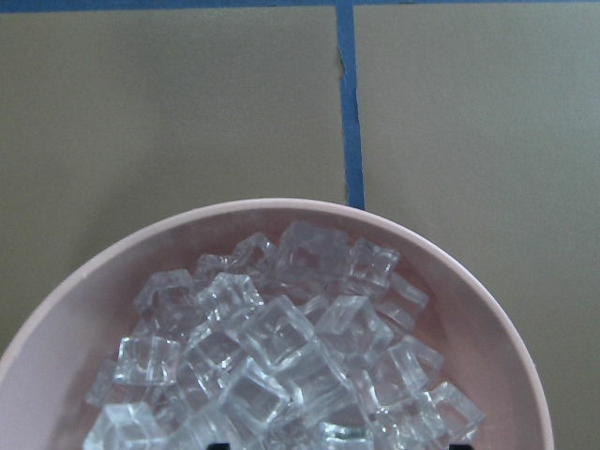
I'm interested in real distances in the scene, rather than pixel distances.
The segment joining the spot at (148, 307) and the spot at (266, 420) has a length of 2.8 in.
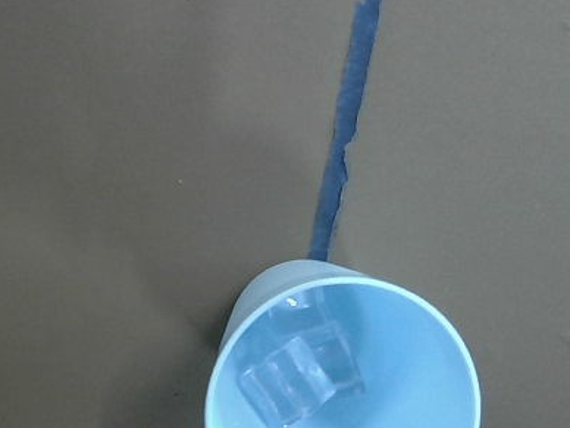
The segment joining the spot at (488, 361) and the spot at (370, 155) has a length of 3.8 in.
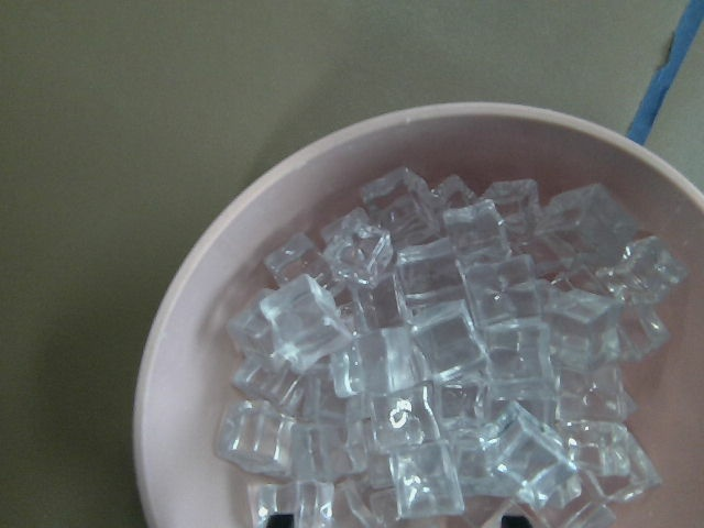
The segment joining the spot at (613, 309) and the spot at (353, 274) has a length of 3.8 in.
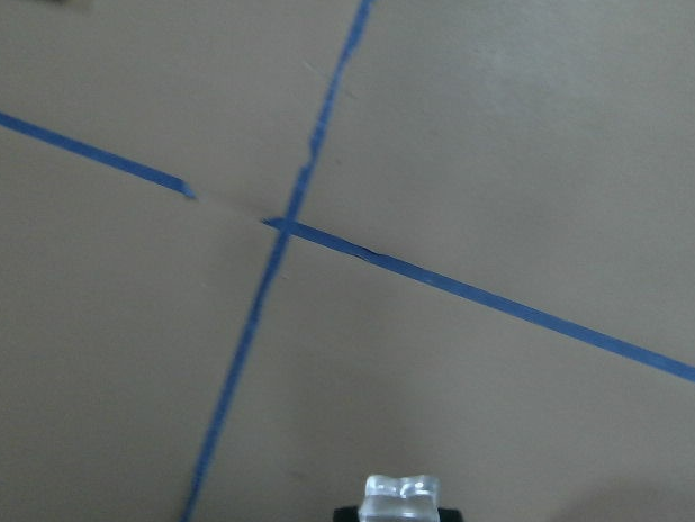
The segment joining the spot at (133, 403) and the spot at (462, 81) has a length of 13.7 in.
